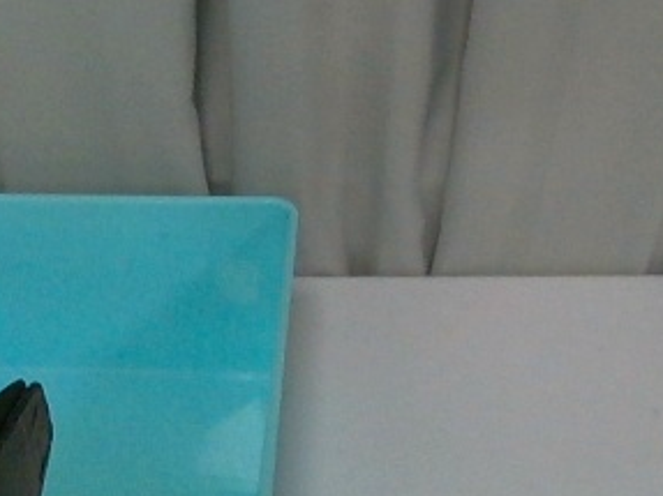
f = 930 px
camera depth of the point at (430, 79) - 47 cm.
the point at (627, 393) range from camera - 47 cm.
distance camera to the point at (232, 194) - 51 cm.
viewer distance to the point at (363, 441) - 44 cm.
